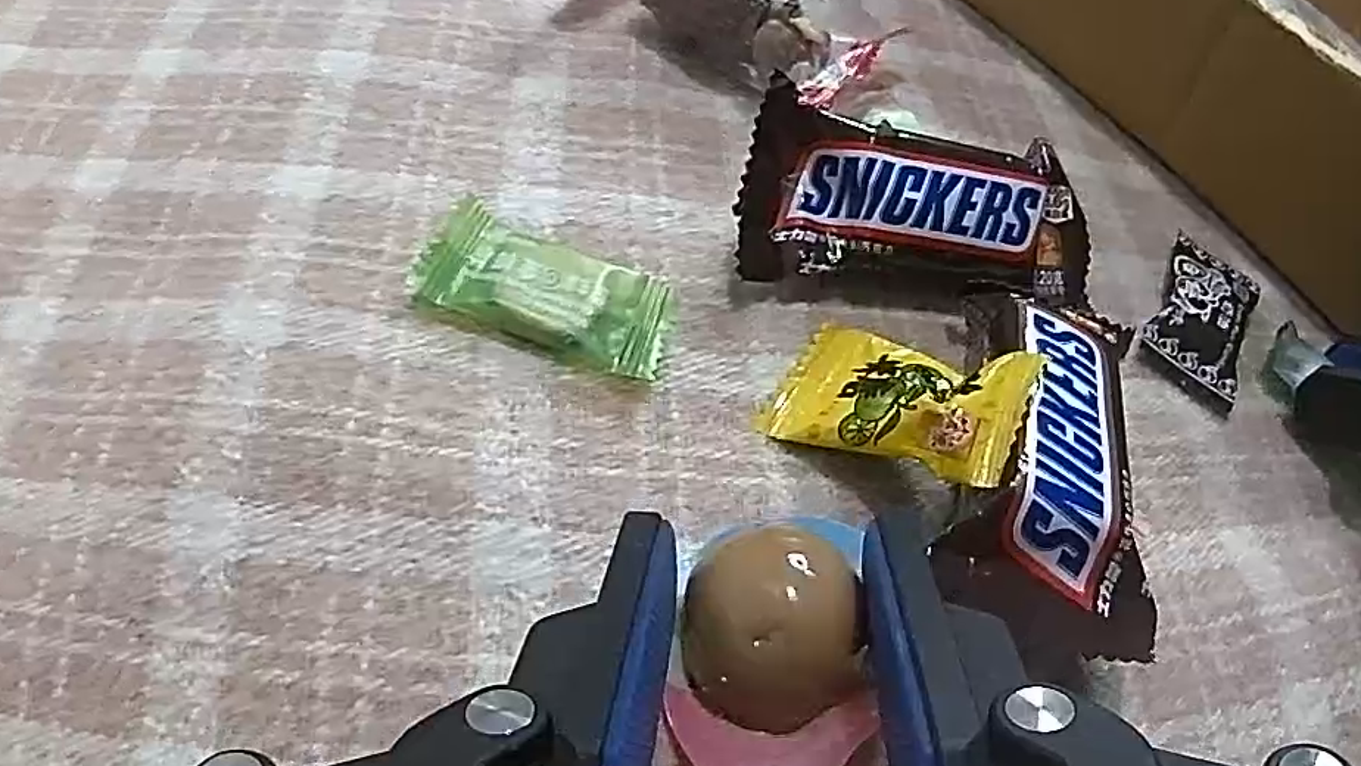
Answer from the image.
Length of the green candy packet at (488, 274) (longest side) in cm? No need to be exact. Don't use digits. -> Five centimetres
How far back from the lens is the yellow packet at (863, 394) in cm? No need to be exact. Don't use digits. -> Fifteen centimetres
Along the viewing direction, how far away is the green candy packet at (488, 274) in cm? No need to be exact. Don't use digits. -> Sixteen centimetres
